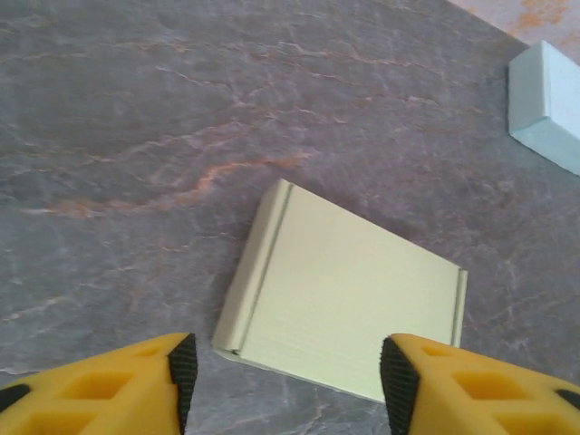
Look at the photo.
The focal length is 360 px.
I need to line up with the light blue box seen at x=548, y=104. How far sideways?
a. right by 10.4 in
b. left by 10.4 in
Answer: a.
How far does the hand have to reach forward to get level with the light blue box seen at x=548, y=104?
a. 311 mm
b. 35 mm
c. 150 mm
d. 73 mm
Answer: a.
